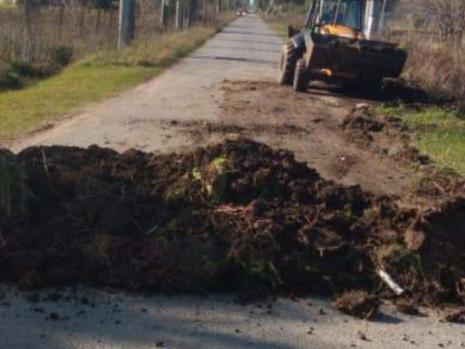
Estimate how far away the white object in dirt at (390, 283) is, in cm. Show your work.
Edges: (376, 268), (402, 295)
Physical span ≈ 27.5 cm
Apparent span = √((402 − 376)² + (295 − 268)²) = 37 px
Focal length ≈ 820 px
Distance = focal length × physical span / apparent span = 820 × 27.5 / 37 = 609.5 cm
